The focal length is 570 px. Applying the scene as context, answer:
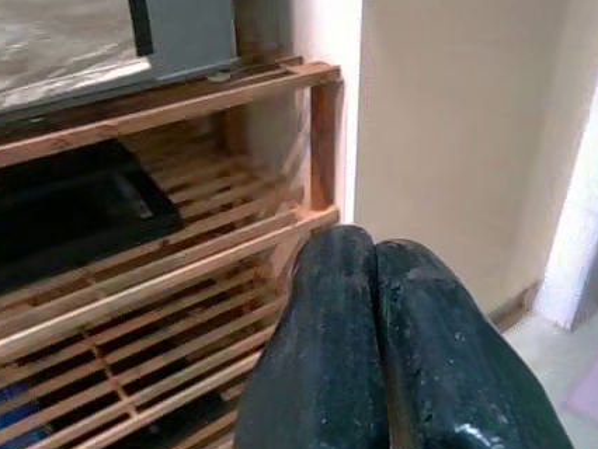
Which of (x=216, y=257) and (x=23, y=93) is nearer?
(x=23, y=93)

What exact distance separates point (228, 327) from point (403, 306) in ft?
2.335

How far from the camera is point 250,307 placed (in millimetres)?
840

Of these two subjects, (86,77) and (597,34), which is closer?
(86,77)

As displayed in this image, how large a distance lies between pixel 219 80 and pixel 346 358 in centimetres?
54.4

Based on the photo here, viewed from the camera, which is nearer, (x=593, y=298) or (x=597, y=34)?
(x=597, y=34)

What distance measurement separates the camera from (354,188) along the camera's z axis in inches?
26.63

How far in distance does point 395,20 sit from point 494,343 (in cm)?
58.0

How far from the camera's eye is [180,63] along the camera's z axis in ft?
1.730

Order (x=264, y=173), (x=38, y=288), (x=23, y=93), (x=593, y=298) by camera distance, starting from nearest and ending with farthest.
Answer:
(x=23, y=93)
(x=38, y=288)
(x=264, y=173)
(x=593, y=298)

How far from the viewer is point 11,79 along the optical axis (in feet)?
1.459

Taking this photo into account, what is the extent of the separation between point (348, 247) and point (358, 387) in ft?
0.100

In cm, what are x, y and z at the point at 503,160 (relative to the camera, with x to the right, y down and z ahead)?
(30.4, -9.5, 83.3)

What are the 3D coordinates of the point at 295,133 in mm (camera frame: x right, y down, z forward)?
(-4, -111, 693)

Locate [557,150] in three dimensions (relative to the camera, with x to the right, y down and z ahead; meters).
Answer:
(0.419, -0.119, 0.902)

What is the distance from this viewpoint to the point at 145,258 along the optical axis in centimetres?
66.0

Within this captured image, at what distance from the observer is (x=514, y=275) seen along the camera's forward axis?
1007mm

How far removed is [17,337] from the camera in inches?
21.47

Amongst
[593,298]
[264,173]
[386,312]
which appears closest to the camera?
[386,312]

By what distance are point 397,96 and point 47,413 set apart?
1.790 ft

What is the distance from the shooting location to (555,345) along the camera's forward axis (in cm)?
107.0

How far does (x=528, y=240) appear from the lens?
97.9cm

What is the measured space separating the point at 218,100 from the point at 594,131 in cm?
67.7
